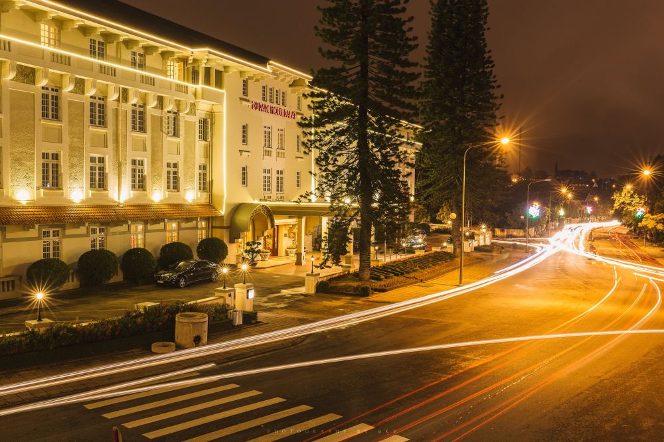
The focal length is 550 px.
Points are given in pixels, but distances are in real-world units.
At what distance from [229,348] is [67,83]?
702 inches

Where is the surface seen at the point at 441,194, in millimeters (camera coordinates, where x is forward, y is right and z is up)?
(50844, 10170, 2427)

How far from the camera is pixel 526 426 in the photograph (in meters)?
10.8

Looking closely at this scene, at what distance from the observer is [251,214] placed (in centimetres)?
3756

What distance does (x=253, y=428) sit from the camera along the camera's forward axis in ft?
34.2

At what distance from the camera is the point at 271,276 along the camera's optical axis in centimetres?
3481

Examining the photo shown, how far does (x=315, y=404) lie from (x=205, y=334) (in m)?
6.91

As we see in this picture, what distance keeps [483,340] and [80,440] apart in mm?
13230

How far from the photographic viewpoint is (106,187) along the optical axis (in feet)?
98.7

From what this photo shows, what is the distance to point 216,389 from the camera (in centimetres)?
1302

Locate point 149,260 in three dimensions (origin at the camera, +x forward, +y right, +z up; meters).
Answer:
(30.14, -10.04, -2.17)

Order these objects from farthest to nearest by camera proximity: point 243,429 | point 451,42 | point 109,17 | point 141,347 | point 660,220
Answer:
point 660,220
point 451,42
point 109,17
point 141,347
point 243,429

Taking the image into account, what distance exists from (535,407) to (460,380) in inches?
89.7

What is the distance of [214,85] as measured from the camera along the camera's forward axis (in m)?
36.7

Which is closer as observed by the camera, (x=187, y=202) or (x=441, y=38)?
(x=187, y=202)

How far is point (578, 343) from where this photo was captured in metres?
18.3

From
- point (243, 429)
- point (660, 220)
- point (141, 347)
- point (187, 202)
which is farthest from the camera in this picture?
point (660, 220)

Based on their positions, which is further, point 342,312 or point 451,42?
point 451,42

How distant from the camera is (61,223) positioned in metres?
27.1

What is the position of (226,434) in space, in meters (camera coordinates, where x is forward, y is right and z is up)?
(10.10, -1.94, -3.93)

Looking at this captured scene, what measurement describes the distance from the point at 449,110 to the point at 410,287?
886 inches

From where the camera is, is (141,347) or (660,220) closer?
(141,347)

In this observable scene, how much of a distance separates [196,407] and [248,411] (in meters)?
1.16
